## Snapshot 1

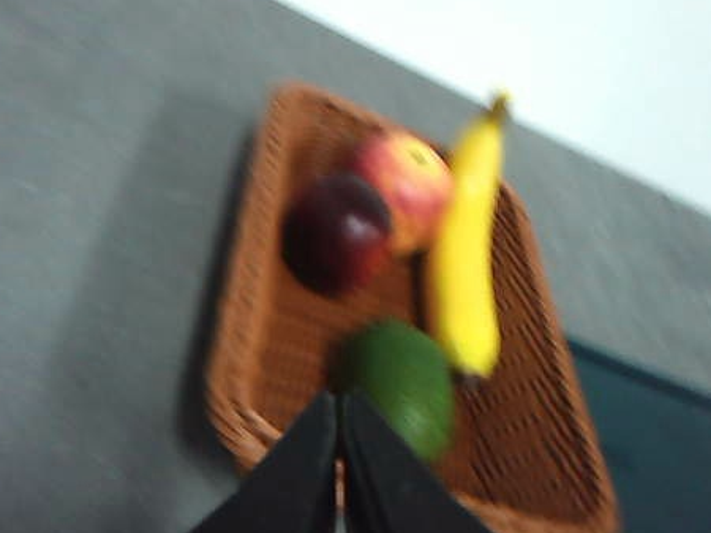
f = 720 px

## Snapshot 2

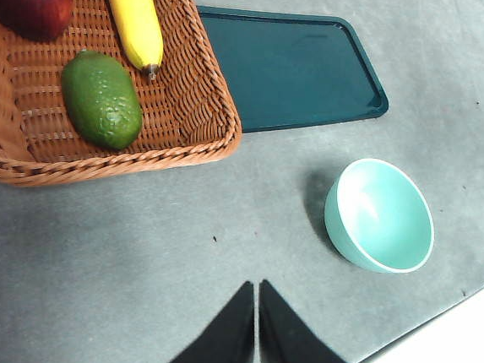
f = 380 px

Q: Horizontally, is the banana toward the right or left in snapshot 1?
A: right
